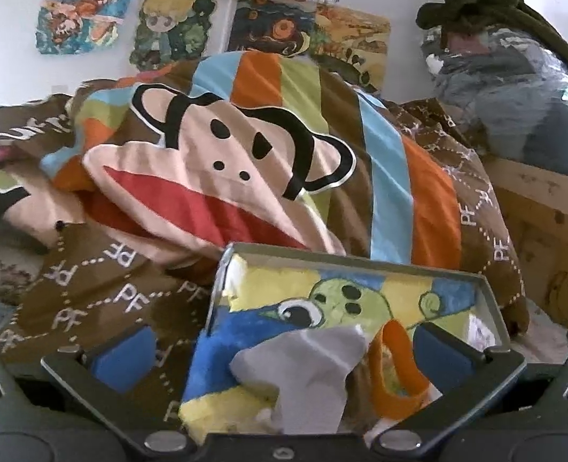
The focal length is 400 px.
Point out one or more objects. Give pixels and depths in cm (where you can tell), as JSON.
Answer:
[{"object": "orange ring", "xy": [397, 374]}, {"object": "crumpled monkey-face quilt", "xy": [226, 160], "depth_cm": 51.3}, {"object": "grey cloth", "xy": [306, 374], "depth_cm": 36.7}, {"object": "shallow grey-rimmed box", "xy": [226, 267], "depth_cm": 47.5}, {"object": "wooden bed rail", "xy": [546, 203], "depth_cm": 73.2}]

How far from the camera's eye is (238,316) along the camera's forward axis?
450 mm

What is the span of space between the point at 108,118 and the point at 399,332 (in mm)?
466

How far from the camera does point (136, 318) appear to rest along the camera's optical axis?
0.40 metres

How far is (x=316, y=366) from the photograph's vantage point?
0.37m

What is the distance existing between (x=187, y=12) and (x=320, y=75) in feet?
2.32

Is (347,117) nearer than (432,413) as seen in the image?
No

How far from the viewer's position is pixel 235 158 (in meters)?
0.52

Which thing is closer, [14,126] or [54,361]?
[54,361]

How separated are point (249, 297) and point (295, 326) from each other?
0.07 metres

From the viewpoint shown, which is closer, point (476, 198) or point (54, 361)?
point (54, 361)

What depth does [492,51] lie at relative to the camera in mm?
948

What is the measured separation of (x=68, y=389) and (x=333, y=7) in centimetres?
137.0

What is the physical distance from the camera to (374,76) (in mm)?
1245

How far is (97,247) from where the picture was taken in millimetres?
423

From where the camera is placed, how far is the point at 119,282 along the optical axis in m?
0.41

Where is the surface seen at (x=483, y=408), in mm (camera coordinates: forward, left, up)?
(67, -40, -36)

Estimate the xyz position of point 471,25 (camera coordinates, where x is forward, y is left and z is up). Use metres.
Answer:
(0.975, -0.555, 0.608)
